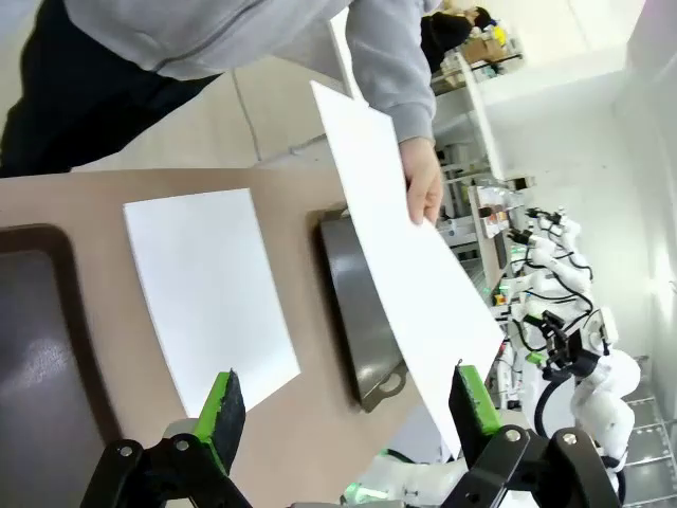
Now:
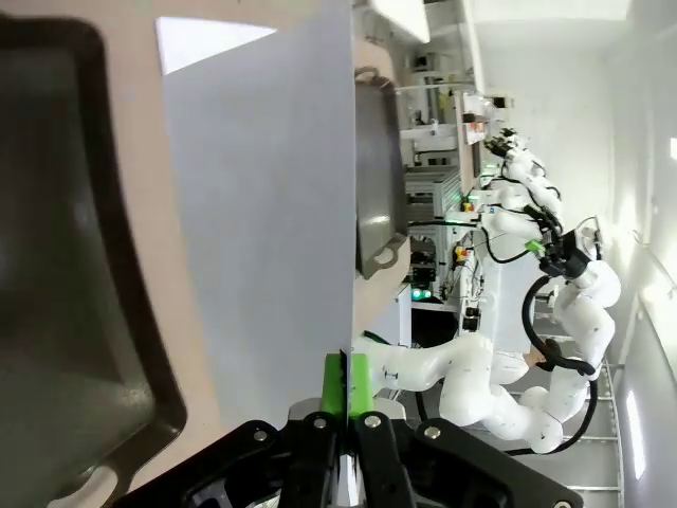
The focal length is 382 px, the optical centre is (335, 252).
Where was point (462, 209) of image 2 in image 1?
[494, 301]
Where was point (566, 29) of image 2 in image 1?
[572, 93]
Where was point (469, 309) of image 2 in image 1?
[510, 402]
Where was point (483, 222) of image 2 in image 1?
[514, 314]
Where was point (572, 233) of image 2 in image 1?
[578, 332]
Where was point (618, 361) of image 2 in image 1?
[673, 416]
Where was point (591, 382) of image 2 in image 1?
[617, 473]
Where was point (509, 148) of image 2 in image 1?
[530, 234]
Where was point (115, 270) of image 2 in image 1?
[103, 433]
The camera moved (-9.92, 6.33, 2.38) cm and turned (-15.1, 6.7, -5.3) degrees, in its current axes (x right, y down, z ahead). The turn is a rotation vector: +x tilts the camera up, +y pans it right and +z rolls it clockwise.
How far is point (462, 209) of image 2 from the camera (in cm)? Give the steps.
In image 1: (494, 301)
Lens distortion: too large to triangulate
Estimated depth: about 261.6 cm
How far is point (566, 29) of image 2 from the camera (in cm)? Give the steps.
In image 1: (572, 93)
Lens distortion: too large to triangulate
Estimated depth: about 307.9 cm
